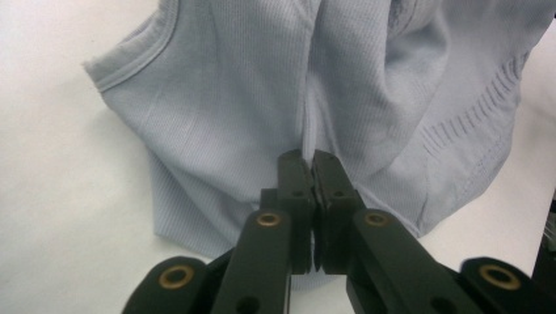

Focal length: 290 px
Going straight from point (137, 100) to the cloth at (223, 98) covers 32 mm.
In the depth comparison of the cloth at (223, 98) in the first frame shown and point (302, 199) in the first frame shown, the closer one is point (302, 199) in the first frame shown.
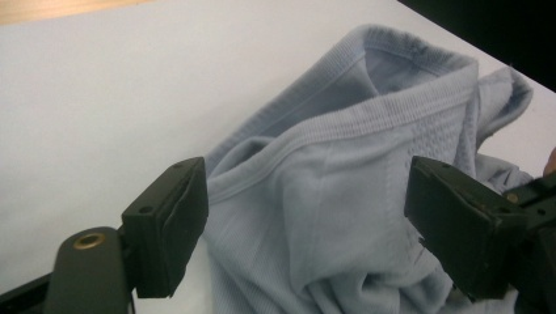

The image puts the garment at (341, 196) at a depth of 119 mm.
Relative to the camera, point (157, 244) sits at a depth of 64 mm.
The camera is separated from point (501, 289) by 64 mm.
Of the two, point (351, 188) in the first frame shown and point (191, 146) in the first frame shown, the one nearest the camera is point (351, 188) in the first frame shown.
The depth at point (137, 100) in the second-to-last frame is 105 mm.
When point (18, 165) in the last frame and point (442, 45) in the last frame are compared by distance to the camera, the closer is point (18, 165) in the last frame.
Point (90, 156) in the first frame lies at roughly 142 mm from the camera.
